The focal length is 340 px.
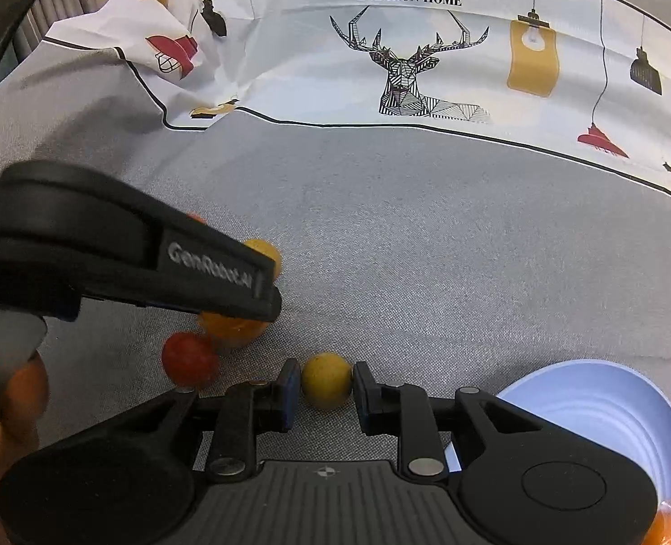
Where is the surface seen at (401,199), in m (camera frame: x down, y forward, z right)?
(-0.056, 0.249, 0.050)

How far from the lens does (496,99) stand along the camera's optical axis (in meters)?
0.328

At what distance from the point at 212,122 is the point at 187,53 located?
0.099 m

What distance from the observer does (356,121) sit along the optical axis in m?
0.319

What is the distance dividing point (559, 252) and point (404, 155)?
0.153 m

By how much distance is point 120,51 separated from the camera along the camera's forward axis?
8.91 inches

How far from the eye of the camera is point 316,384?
0.427ft

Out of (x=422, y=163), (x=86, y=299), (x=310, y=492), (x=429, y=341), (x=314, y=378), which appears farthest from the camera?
(x=422, y=163)

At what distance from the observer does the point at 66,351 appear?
18.5cm

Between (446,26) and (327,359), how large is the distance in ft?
1.331

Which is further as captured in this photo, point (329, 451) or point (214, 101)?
point (214, 101)

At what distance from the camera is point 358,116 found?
12.84 inches

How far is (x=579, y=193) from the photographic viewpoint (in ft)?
0.808

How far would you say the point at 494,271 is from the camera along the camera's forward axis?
20.9 centimetres

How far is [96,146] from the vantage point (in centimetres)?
24.2

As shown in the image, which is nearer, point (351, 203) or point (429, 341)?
point (429, 341)

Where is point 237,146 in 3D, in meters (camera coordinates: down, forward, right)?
(-0.121, 0.297, -0.092)

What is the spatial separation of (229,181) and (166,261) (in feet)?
0.741

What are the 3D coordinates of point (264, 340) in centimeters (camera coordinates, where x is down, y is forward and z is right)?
(4.0, 19.2, -4.2)

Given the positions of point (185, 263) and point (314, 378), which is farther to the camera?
point (314, 378)

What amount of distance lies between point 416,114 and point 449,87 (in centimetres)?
7.3

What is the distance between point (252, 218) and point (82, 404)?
0.183 meters

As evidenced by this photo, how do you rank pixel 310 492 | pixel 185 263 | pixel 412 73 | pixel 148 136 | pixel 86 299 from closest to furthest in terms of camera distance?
pixel 310 492
pixel 185 263
pixel 86 299
pixel 148 136
pixel 412 73
